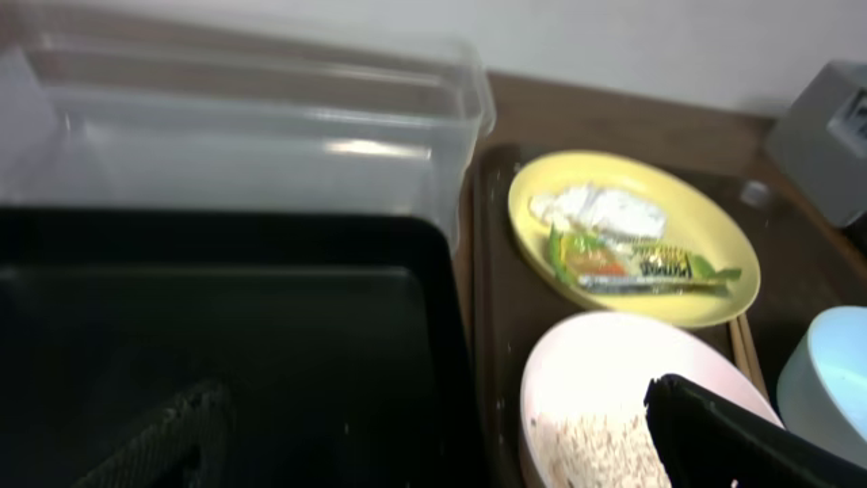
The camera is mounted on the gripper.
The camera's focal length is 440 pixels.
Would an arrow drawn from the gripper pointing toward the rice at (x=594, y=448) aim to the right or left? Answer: right
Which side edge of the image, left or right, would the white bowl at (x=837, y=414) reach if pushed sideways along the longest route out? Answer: left
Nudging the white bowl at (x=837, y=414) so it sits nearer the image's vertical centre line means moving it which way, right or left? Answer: left
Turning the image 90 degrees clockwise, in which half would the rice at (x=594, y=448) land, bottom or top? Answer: bottom
